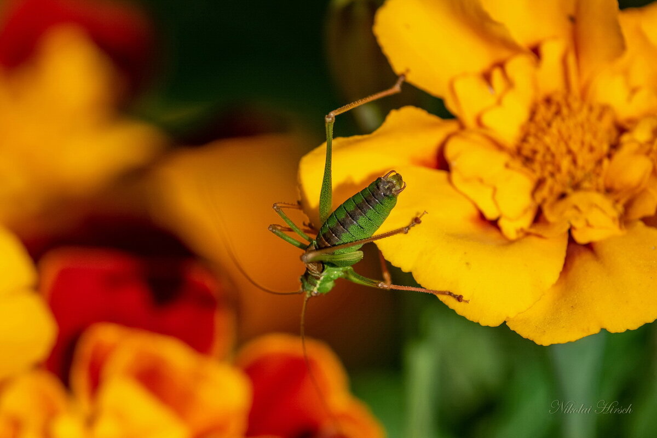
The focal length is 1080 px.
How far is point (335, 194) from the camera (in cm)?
11.4
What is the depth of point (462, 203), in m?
0.112
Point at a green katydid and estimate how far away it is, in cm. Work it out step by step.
Location: (344, 235)
Edges: (325, 408), (398, 78)
Span in pixels = √((398 − 325)² + (408 − 78)²) = 338 px
Real span ≈ 3.7 cm
Depth = focal length × real span / span in pixels = 1080 × 3.7 / 338 = 11.8 cm
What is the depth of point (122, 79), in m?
0.180
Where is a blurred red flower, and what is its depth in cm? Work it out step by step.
Location: (132, 298)
Edges: (40, 287), (230, 310)
Span in pixels = √((230 − 40)² + (310 − 287)²) = 191 px
Real span ≈ 2.3 cm
Depth = focal length × real span / span in pixels = 1080 × 2.3 / 191 = 13.0 cm
